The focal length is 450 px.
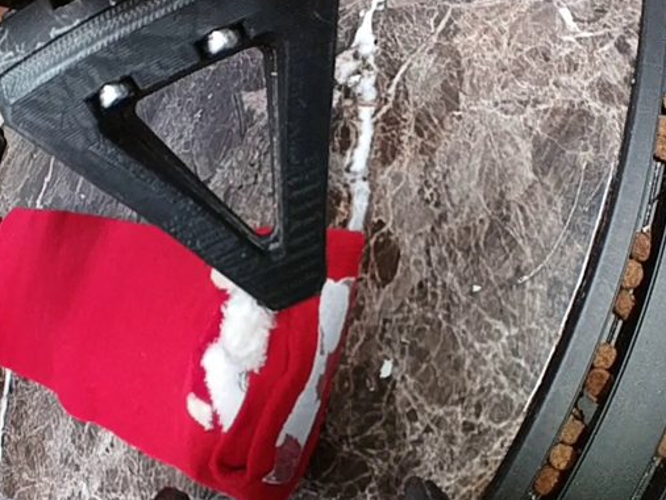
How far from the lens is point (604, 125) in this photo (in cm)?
11.9

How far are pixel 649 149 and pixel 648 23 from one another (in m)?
0.05

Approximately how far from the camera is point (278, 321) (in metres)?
0.11

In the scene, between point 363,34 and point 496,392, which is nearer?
point 496,392

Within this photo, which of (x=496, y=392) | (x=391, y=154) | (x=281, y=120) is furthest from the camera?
(x=391, y=154)

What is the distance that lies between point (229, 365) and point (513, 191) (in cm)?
9.6

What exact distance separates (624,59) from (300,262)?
12.5 centimetres

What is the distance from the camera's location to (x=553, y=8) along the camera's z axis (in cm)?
13.2

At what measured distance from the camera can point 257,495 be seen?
4.09 inches

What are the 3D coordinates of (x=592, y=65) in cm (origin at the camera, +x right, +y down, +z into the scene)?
(8.6, -6.0, 12.4)

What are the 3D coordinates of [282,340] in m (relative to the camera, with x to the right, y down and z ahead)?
(-0.012, 0.022, 0.109)

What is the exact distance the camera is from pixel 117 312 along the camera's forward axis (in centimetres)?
15.7

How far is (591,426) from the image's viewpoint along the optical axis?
0.342 feet

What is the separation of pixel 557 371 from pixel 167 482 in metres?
0.13

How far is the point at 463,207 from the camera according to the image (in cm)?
12.9

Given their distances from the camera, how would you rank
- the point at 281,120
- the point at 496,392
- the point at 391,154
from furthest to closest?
1. the point at 391,154
2. the point at 496,392
3. the point at 281,120

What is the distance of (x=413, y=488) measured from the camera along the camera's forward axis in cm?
8.4

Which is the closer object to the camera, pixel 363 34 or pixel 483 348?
pixel 483 348

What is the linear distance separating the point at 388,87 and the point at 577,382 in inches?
4.26

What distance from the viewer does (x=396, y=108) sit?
143 mm

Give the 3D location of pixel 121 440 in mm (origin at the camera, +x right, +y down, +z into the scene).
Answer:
(-80, 73, 149)

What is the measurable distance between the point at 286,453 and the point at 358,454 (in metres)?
0.03
